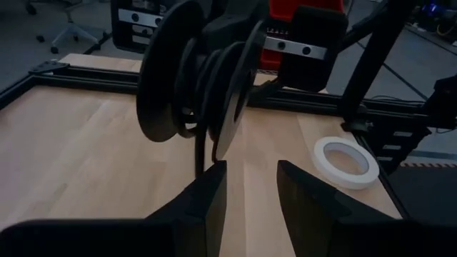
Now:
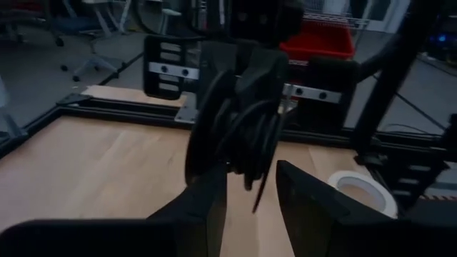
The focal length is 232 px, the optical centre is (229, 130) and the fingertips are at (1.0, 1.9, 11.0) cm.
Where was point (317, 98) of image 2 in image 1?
[300, 53]
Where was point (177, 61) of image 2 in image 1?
[150, 10]
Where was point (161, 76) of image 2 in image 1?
[134, 27]
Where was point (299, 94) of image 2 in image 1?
[281, 49]
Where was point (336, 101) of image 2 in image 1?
[321, 57]
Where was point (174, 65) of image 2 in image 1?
[146, 13]
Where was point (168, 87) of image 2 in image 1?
[141, 40]
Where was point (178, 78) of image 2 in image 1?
[152, 30]
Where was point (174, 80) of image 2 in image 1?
[148, 32]
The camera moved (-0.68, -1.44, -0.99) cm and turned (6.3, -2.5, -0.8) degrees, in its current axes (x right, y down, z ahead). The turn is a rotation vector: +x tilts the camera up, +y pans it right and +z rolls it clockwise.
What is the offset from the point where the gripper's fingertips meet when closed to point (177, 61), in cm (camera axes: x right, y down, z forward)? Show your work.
In image 1: (150, 10)
Lens distortion: small
Corrected for the turn = (150, 10) rotated by (-6.3, 2.5, 0.8) degrees = (166, 41)
Disparity in y = 41 − 61 = -20 px
Pixels from centre = 41 − 130 = -89 px
Depth = (focal length × move down − pixels from centre × move ahead) ÷ disparity = (232 × (-1.44) − (-89) × (-0.99)) ÷ (-20) = (-334.08 − 88.11) ÷ (-20) = -422.19 ÷ (-20) = 21.1 cm
Right of the camera = (x − centre x) × depth ÷ focal length = (177 − 229) × 21.1 ÷ 232 = -4.7 cm
Down from the camera = (y − centre y) × depth ÷ focal length = (61 − 130) × 21.1 ÷ 232 = -6.3 cm
From the fingertips = (right, down, depth) − fingertips = (-4.7, -6.3, 21.1) − (1.0, 1.9, 11.0) = (-5.7, -8.2, 10.1) cm
Between the fingers? no
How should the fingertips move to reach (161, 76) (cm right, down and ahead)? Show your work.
In image 1: (134, 27)
Lens distortion: small
Corrected for the turn = (134, 27) rotated by (-6.3, 2.5, 0.8) degrees = (150, 56)
Disparity in y = 56 − 76 = -20 px
Pixels from centre = 56 − 130 = -74 px
Depth = (focal length × move down − pixels from centre × move ahead) ÷ disparity = (232 × (-1.44) − (-74) × (-0.99)) ÷ (-20) = (-334.08 − 73.26) ÷ (-20) = -407.34 ÷ (-20) = 20.4 cm
Right of the camera = (x − centre x) × depth ÷ focal length = (161 − 229) × 20.4 ÷ 232 = -6.0 cm
Down from the camera = (y − centre y) × depth ÷ focal length = (76 − 130) × 20.4 ÷ 232 = -4.7 cm
From the fingertips = (right, down, depth) − fingertips = (-6.0, -4.7, 20.4) − (1.0, 1.9, 11.0) = (-7.0, -6.6, 9.4) cm
Between the fingers? no
